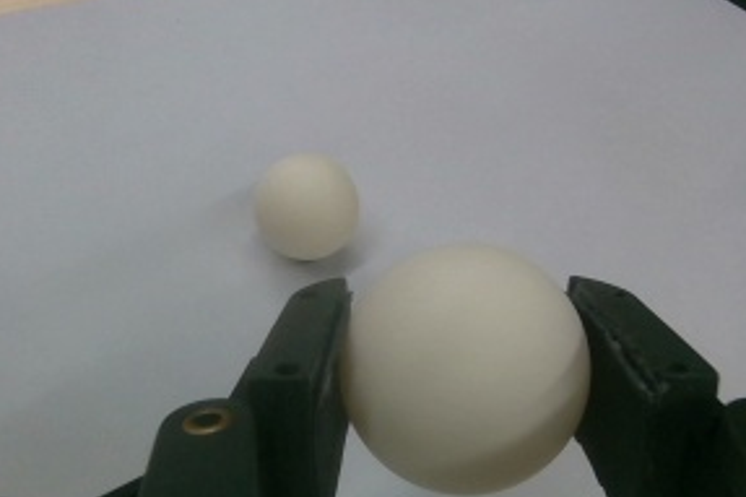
Camera-to-white ball at pixel (305,196) range? Report lengths in centimetres. -> 20.1
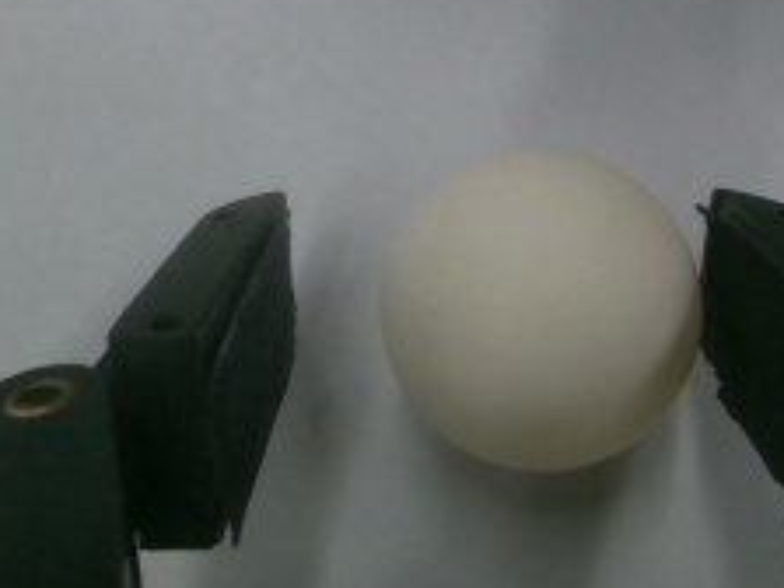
Camera-to-white ball range? Report lengths in centimetres. -> 8.2
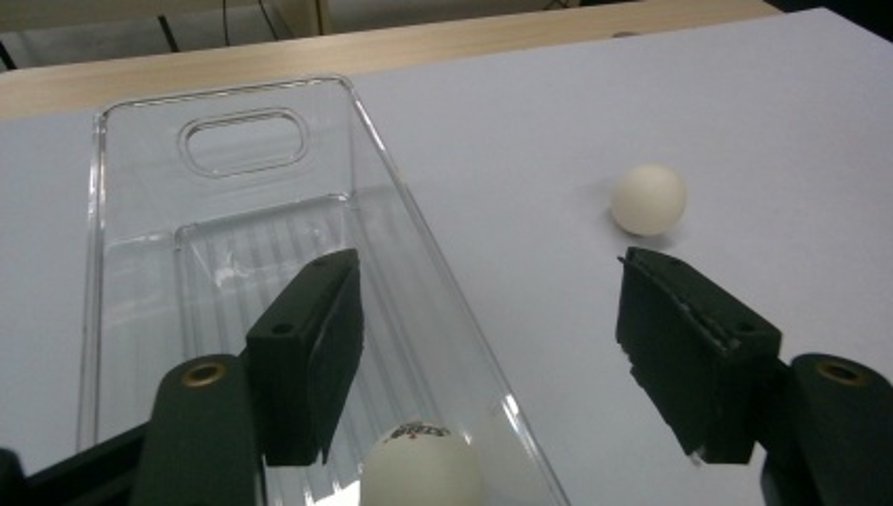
Camera-to-white ball at pixel (649,197) range? Report lengths in centimetres. -> 24.2
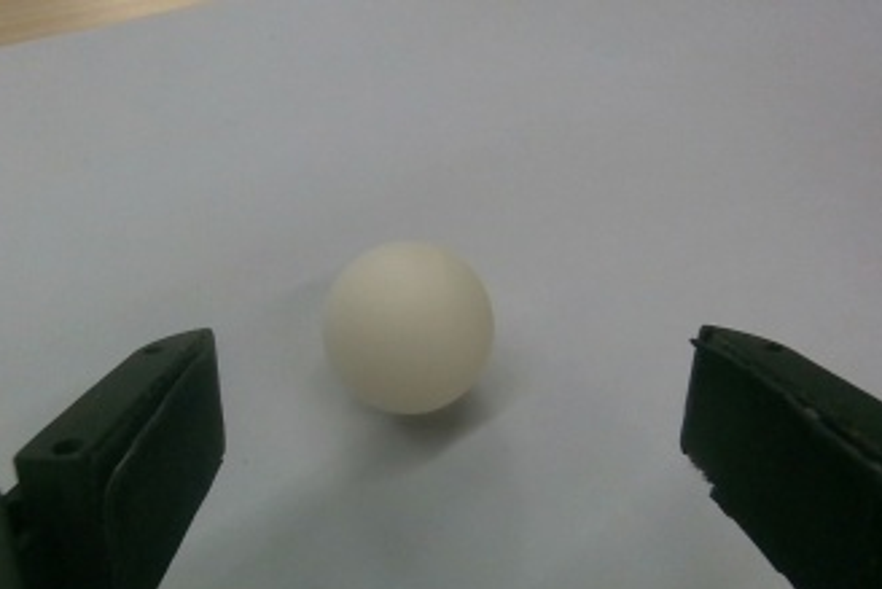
Camera-to-white ball range? Report lengths in centimetres. -> 12.2
